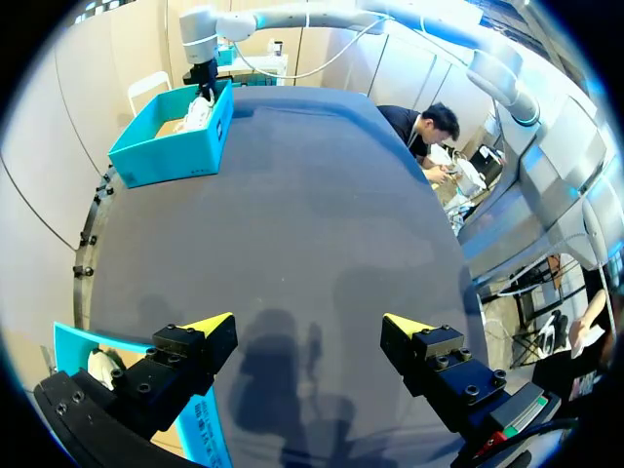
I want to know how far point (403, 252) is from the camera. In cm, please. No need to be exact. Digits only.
44
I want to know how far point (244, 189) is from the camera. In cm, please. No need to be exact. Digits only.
46
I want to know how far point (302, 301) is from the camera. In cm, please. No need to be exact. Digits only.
36
